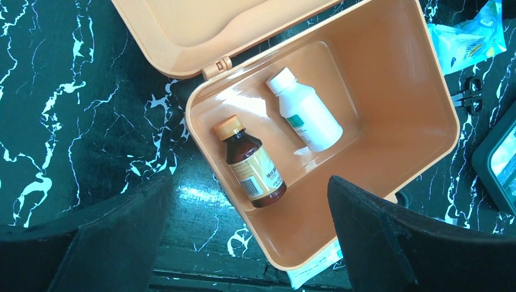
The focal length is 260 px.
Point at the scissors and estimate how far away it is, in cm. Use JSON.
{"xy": [468, 100], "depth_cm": 41.4}
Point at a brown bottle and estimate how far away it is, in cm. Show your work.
Pixel: (247, 159)
Edges: (226, 120), (273, 203)
Apparent size = √((273 - 226)² + (203 - 120)²) = 95 px
Actual size ≈ 10.0 cm
Depth = focal length · actual size / apparent size = 260 · 10.0 / 95 = 27.4 cm
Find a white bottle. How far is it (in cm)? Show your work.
Pixel: (303, 109)
Edges: (277, 74), (330, 147)
Apparent size = √((330 - 277)² + (147 - 74)²) = 90 px
Actual size ≈ 9.9 cm
Depth = focal length · actual size / apparent size = 260 · 9.9 / 90 = 28.6 cm
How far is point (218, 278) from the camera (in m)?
0.322
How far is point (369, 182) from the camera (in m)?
0.257
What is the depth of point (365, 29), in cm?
27.1
